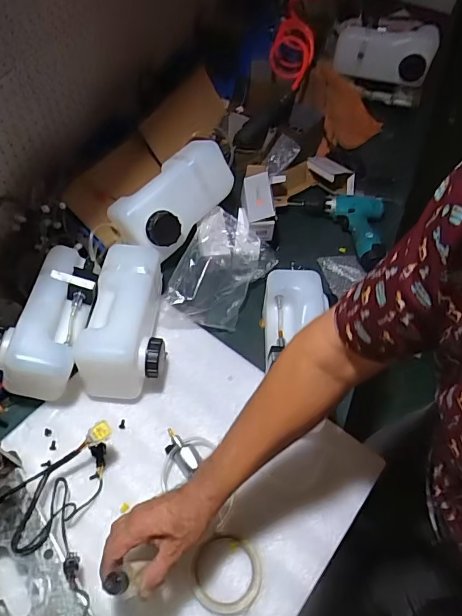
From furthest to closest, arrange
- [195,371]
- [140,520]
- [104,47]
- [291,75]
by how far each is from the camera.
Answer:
[291,75] → [104,47] → [195,371] → [140,520]

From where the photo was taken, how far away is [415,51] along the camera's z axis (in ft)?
3.955

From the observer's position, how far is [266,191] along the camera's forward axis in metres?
0.995

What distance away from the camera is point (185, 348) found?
840mm

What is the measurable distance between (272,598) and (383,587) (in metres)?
0.617

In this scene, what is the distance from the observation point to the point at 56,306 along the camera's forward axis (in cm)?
73.9

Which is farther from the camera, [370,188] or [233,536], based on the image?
[370,188]

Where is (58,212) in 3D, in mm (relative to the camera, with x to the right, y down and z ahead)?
(-349, -194, 902)

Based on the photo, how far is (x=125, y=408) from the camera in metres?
0.763

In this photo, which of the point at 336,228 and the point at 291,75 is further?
the point at 291,75

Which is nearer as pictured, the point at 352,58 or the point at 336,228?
the point at 336,228

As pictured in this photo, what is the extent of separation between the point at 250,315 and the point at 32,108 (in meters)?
0.578

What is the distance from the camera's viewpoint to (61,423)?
2.447ft

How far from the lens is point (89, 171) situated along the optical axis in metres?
0.937

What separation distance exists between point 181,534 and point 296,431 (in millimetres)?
180

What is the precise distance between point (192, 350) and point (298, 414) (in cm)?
38.7

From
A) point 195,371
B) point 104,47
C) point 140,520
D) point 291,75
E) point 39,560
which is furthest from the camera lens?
point 291,75

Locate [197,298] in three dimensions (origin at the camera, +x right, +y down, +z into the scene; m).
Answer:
(-0.063, -0.018, 0.834)

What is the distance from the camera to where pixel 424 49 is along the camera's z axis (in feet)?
3.934

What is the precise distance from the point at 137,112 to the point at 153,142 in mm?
464

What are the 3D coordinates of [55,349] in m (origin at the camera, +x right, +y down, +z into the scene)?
(-0.272, 0.065, 0.691)

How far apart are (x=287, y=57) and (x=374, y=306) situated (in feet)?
3.727

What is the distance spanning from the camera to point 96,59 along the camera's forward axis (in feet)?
4.074
